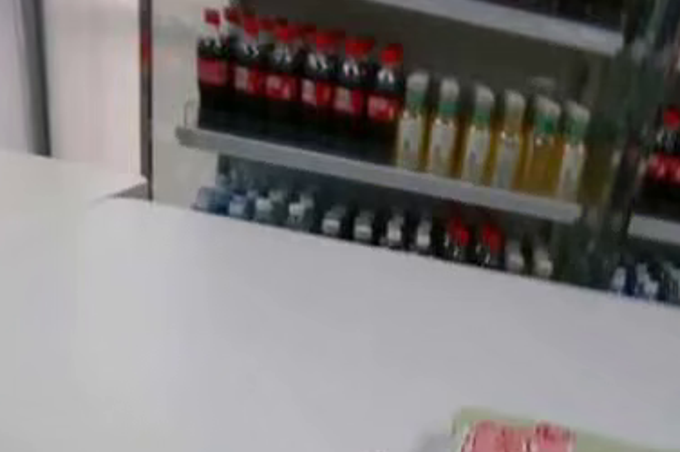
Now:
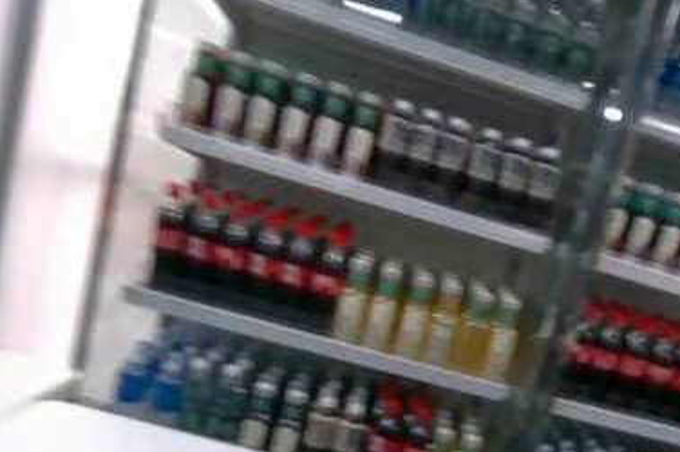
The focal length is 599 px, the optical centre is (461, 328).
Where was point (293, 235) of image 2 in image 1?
[343, 58]
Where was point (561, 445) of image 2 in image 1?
[637, 269]
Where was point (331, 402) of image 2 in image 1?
[398, 235]
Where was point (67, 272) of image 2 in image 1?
[121, 131]
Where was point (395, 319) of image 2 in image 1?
[456, 142]
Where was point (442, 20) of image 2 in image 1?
out of view
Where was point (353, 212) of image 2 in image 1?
[402, 25]
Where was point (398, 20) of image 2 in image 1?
out of view
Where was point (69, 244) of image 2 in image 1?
[118, 102]
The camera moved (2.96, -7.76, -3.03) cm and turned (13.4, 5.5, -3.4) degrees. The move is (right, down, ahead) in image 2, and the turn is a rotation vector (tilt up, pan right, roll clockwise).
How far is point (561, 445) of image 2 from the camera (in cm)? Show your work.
Match in image 1: (637, 269)
Lens distortion: small
Without the rotation = (637, 269) rotated by (-13.4, -5.5, 3.4) degrees = (576, 418)
Parallax in y = 418 - 445 = -27 px
Pixels from centre = 418 - 328 = 90 px
Depth = (focal length * move down - pixels from centre * move ahead) / parallax = (599 * (-7.76) - 90 * (-3.03)) / (-27) = (-4648.24 - (-272.7)) / (-27) = -4375.54 / (-27) = 162.1 cm
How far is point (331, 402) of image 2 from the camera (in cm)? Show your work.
Match in image 1: (398, 235)
Lens distortion: small
Without the rotation = (398, 235) rotated by (-13.4, -5.5, 3.4) degrees = (341, 370)
Parallax in y = 370 - 402 = -32 px
Pixels from centre = 370 - 328 = 42 px
Depth = (focal length * move down - pixels from centre * move ahead) / parallax = (599 * (-7.76) - 42 * (-3.03)) / (-32) = (-4648.24 - (-127.26)) / (-32) = -4520.98 / (-32) = 141.3 cm
